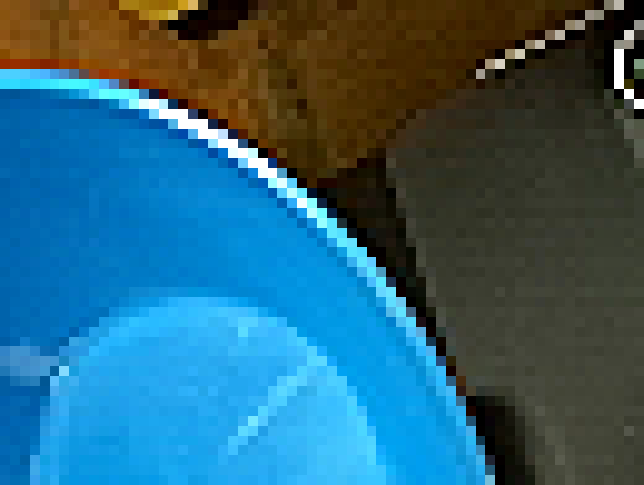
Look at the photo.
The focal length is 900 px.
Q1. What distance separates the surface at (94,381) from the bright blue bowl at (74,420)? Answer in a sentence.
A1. The real-world distance between the surface at (94,381) and the bright blue bowl at (74,420) is approximately 0.011m.

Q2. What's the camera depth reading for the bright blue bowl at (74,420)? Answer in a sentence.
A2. Relative to the camera, the bright blue bowl at (74,420) sits at a depth of 0.212m.

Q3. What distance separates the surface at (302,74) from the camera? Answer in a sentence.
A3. The surface at (302,74) appears at a camera distance of 0.920m.

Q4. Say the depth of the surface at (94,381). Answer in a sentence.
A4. The range from the camera to the surface at (94,381) is 0.211m.

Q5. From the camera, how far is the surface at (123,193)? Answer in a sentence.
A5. The distance between the camera and the surface at (123,193) comes out to 0.182m.

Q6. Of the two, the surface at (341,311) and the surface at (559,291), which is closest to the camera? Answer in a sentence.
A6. The surface at (341,311) and the surface at (559,291) differ in depth, and the closer of them is the surface at (341,311).

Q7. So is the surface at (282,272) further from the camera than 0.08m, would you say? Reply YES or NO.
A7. YES

